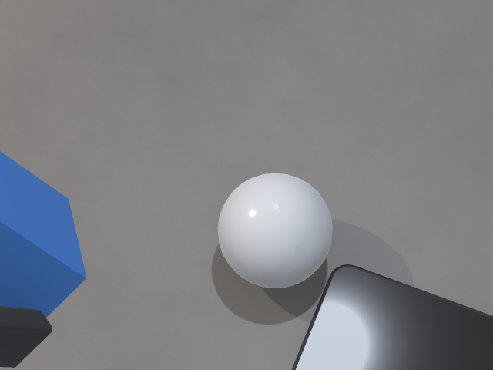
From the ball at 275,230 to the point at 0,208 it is 17 cm.
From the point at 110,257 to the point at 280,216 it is 10 cm.
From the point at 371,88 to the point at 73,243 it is 25 cm.
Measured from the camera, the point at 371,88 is 74 cm away.
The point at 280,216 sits 65 cm from the camera.
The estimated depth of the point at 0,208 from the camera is 52 cm.
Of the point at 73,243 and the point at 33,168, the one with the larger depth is the point at 33,168.
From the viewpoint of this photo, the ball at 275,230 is 65 cm away.
